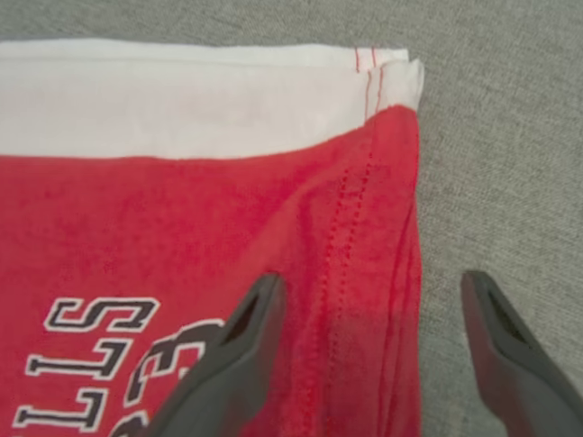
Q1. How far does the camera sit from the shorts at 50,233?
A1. Approximately 5.0 in

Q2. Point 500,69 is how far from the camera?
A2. Approximately 5.8 in

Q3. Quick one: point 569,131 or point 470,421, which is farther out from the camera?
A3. Point 569,131

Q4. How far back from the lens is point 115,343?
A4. Approximately 4.6 in

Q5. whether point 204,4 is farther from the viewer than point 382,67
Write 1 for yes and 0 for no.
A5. 1

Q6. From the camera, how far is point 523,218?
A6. Approximately 5.0 in

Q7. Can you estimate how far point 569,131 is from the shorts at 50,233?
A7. Approximately 6.3 in

